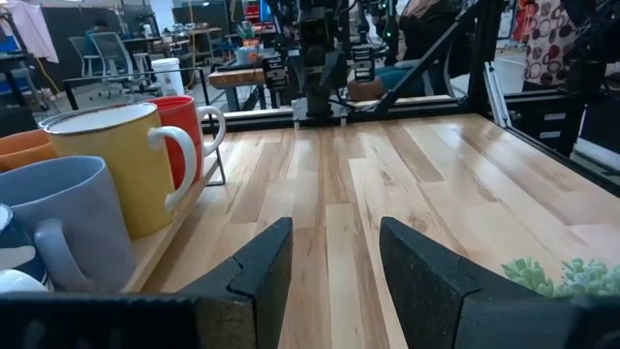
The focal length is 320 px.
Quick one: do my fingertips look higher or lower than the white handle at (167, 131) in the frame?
lower
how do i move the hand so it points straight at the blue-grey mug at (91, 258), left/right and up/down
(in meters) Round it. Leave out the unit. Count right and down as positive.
-0.17, 0.08
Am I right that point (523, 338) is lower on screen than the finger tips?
yes
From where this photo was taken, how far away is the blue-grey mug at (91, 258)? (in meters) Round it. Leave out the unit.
0.22
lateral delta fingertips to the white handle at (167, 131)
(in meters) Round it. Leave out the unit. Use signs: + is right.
-0.14
